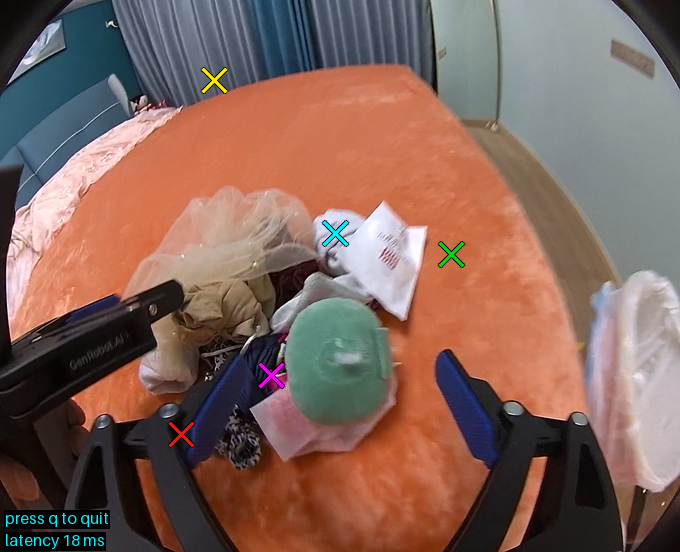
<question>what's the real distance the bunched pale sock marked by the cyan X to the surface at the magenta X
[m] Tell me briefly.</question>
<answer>Best guess: 0.125 m.</answer>
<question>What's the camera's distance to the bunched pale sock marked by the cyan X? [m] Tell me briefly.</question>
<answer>About 0.219 m from the camera.</answer>
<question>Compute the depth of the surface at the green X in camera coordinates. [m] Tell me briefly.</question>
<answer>The camera is 0.237 m from the surface at the green X.</answer>
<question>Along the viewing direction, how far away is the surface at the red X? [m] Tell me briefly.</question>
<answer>Depth: 0.060 m.</answer>
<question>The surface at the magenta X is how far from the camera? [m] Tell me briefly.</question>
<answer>Around 0.157 m.</answer>
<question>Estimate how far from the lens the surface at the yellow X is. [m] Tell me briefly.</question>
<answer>The depth is 1.395 m.</answer>
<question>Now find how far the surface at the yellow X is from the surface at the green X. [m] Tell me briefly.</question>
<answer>The distance is about 2.220 m.</answer>
